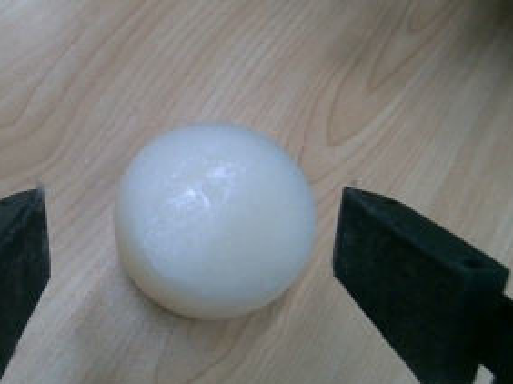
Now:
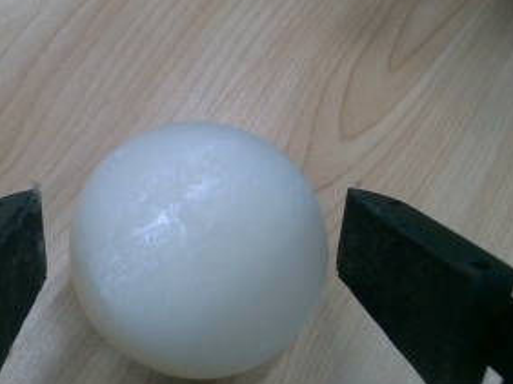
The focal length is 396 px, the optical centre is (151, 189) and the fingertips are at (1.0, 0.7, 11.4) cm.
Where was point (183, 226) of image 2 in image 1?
[205, 197]
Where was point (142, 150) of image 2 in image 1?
[172, 141]
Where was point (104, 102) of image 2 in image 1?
[134, 111]
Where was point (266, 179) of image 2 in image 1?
[269, 164]
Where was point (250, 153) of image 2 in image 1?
[256, 146]
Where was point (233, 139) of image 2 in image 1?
[243, 134]
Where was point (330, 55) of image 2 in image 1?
[319, 77]
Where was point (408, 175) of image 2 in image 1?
[383, 174]
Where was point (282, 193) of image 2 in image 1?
[281, 174]
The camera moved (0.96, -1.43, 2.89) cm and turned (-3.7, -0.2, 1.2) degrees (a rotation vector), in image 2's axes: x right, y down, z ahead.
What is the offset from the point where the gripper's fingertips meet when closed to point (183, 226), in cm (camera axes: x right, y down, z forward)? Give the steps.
Same point in image 1: (205, 197)
Lens distortion: small
With the camera's turn undone = (205, 197) rotated by (3.7, 0.2, -1.2) degrees = (206, 170)
Parallax in y = 170 - 226 = -56 px
Pixels from centre = 170 - 189 = -19 px
Depth = (focal length · move down - pixels from centre · move ahead) / parallax = (396 · (-1.43) - (-19) · 2.89) / (-56) = (-566.28 - (-54.91)) / (-56) = -511.37 / (-56) = 9.1 cm
Right of the camera = (x - centre x) · depth / focal length = (183 - 151) · 9.1 / 396 = 0.7 cm
Down from the camera = (y - centre y) · depth / focal length = (226 - 189) · 9.1 / 396 = 0.9 cm
Offset = (right, down, depth) - fingertips = (0.7, 0.9, 9.1) - (1.0, 0.7, 11.4) = (-0.3, 0.2, -2.3) cm
Between the fingers? yes
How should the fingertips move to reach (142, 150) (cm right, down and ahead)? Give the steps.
Same point in image 1: (172, 141)
Lens distortion: small
With the camera's turn undone = (172, 141) rotated by (3.7, 0.2, -1.2) degrees = (172, 114)
Parallax in y = 114 - 150 = -36 px
Pixels from centre = 114 - 189 = -75 px
Depth = (focal length · move down - pixels from centre · move ahead) / parallax = (396 · (-1.43) - (-75) · 2.89) / (-36) = (-566.28 - (-216.75)) / (-36) = -349.53 / (-36) = 9.7 cm
Right of the camera = (x - centre x) · depth / focal length = (142 - 151) · 9.7 / 396 = -0.2 cm
Down from the camera = (y - centre y) · depth / focal length = (150 - 189) · 9.7 / 396 = -1.0 cm
Offset = (right, down, depth) - fingertips = (-0.2, -1.0, 9.7) - (1.0, 0.7, 11.4) = (-1.2, -1.7, -1.7) cm
Between the fingers? no
